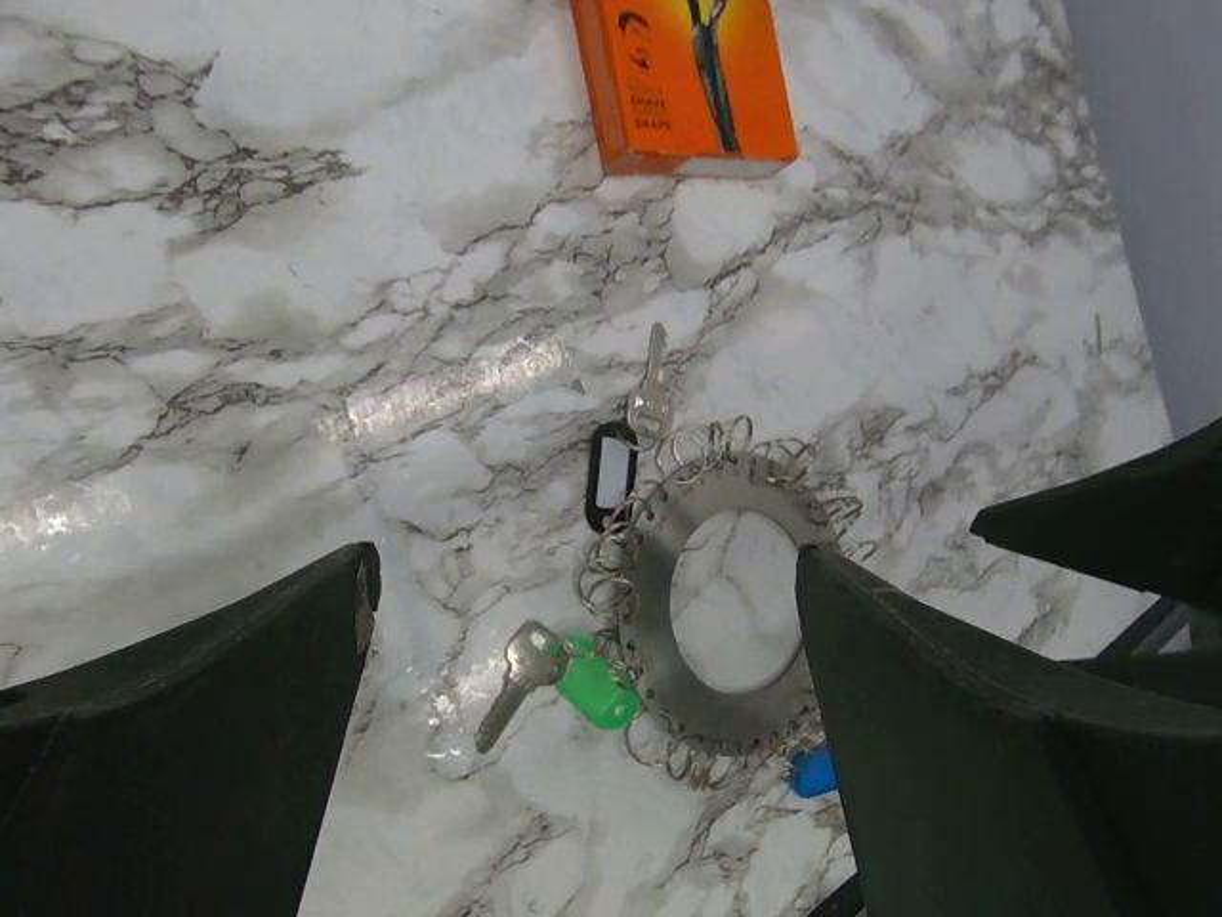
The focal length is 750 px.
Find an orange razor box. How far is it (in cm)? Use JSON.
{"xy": [684, 77], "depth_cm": 33.3}
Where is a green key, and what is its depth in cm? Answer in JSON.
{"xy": [587, 686], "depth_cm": 30.6}
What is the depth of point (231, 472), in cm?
25.0
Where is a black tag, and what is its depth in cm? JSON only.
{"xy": [613, 457], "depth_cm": 32.3}
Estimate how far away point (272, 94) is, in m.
0.266
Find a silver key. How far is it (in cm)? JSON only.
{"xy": [652, 400], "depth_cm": 33.6}
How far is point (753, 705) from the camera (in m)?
0.349
